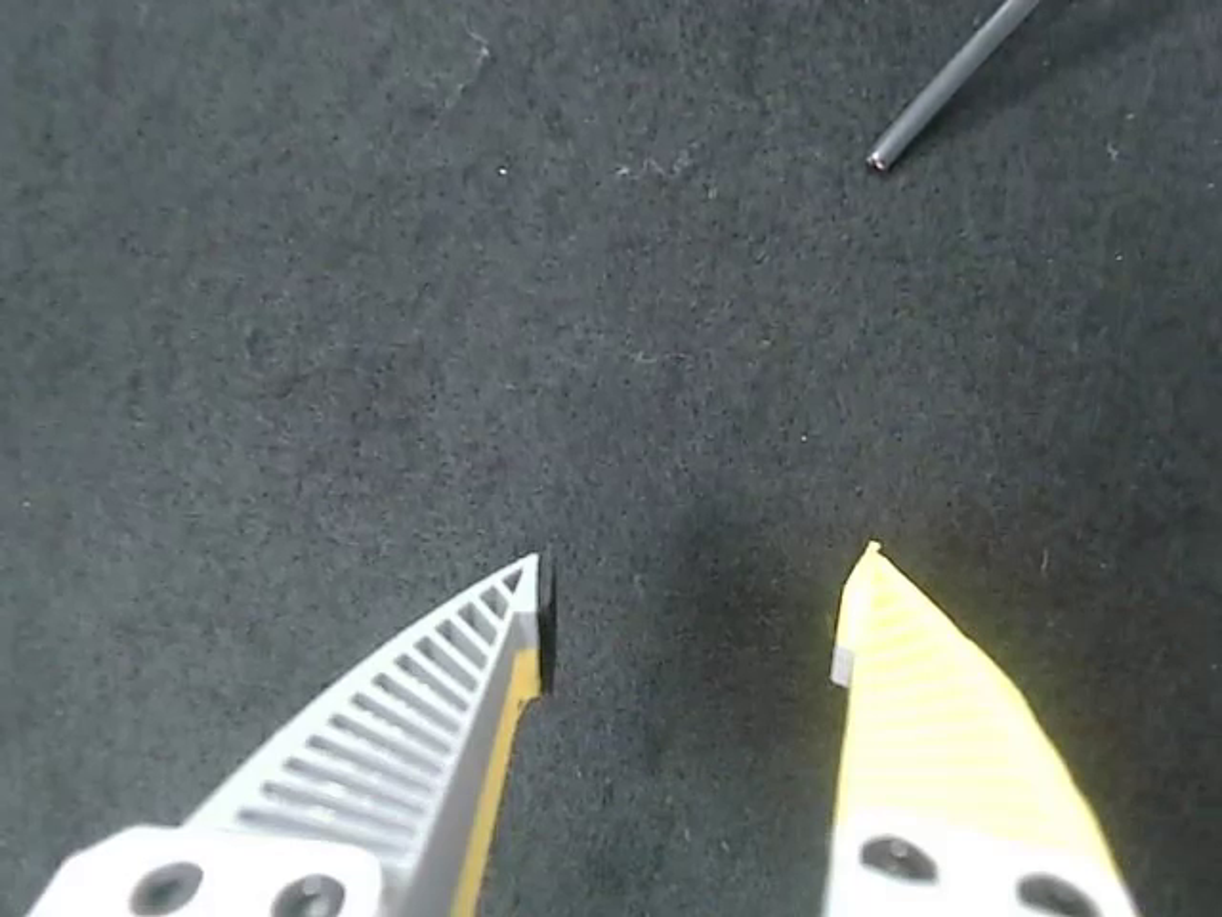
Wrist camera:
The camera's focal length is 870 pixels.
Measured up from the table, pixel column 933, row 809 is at 7.4 cm.
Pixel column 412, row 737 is 6.8 cm above the table.
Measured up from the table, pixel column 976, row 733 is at 6.5 cm.
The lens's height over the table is 15.9 cm.
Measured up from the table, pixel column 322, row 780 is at 7.4 cm.
